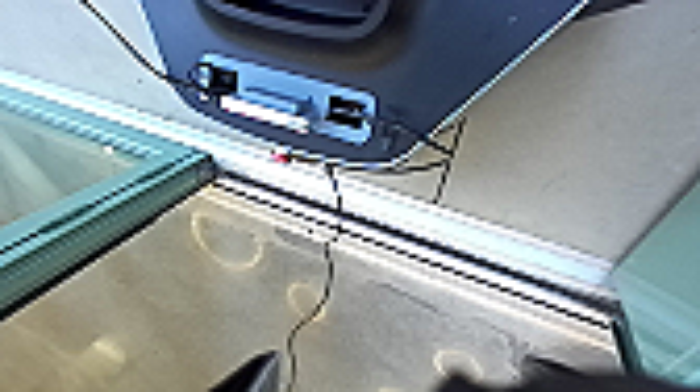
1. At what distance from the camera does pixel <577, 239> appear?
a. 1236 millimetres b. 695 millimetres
b
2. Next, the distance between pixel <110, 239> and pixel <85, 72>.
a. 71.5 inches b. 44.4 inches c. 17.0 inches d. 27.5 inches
d
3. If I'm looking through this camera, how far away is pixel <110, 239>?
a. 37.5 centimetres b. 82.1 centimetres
b
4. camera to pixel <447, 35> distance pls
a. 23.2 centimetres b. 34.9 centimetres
b
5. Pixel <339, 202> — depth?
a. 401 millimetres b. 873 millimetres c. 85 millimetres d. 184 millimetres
b
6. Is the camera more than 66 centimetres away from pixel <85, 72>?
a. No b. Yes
b
